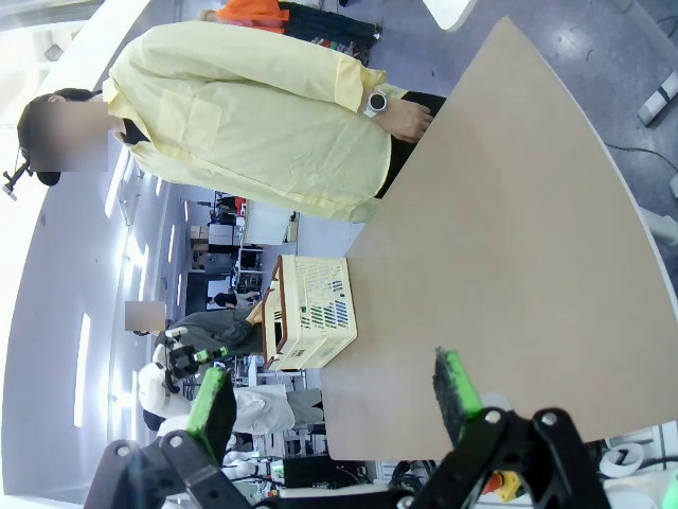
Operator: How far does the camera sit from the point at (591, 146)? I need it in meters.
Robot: Roughly 0.354 m.
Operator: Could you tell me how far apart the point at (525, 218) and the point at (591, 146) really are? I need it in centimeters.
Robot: The distance is about 13.9 cm.
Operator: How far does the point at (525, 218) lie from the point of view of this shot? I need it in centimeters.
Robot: Its depth is about 46.6 cm.
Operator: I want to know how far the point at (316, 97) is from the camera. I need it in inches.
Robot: It's about 28.0 in away.
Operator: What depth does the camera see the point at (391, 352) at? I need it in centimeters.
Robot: Approximately 82.4 cm.
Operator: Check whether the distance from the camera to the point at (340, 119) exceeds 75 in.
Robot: nope
